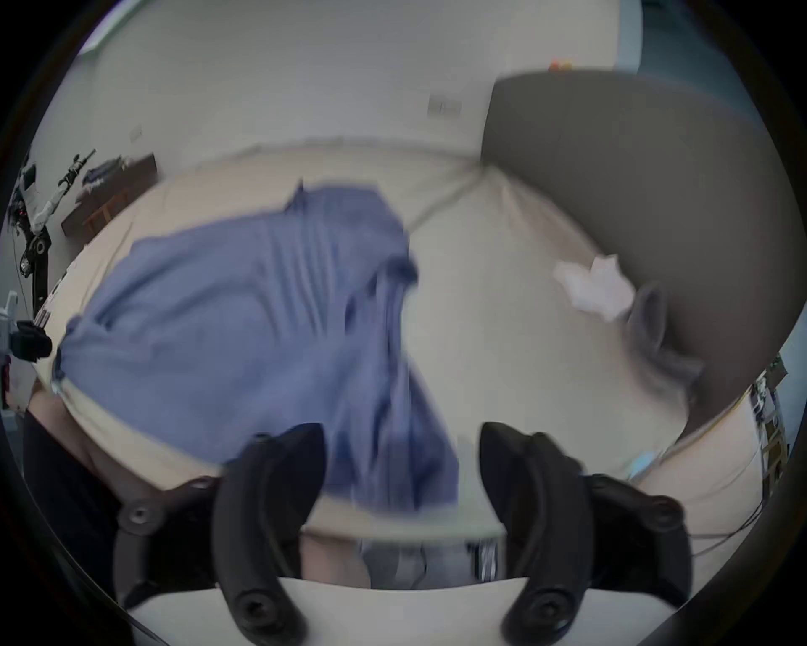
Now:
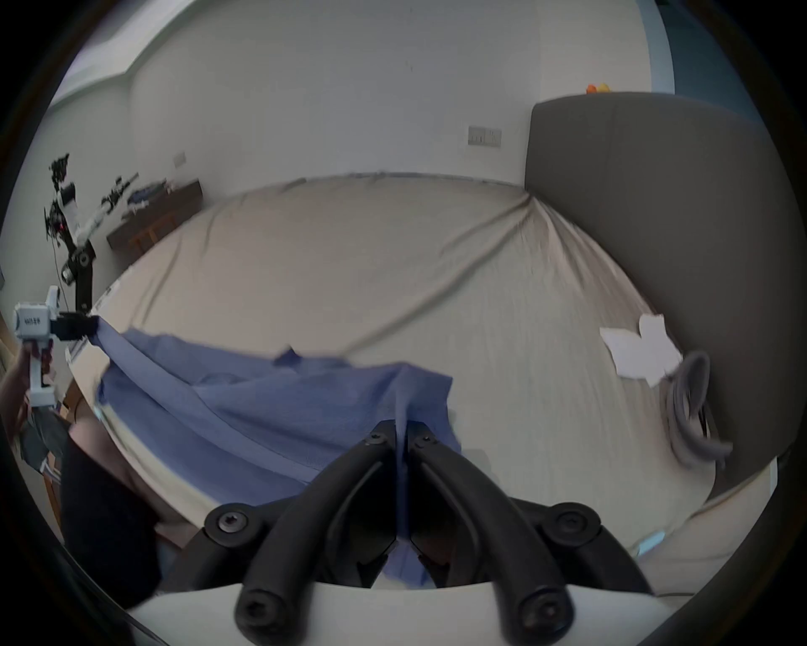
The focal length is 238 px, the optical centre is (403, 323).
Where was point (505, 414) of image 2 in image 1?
[469, 332]
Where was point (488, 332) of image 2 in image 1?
[446, 263]
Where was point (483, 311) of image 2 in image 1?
[441, 247]
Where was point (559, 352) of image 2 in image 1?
[517, 283]
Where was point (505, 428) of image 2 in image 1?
[471, 345]
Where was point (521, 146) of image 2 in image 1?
[481, 117]
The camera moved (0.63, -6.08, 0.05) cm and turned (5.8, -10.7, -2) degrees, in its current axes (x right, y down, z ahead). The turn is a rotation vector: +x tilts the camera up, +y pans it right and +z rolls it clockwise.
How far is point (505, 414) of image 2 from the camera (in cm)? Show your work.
In image 1: (469, 332)
Lens distortion: too large to triangulate
Depth ≈ 23.5 cm
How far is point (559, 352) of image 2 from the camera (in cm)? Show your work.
In image 1: (517, 283)
Lens distortion: too large to triangulate
Depth ≈ 28.7 cm
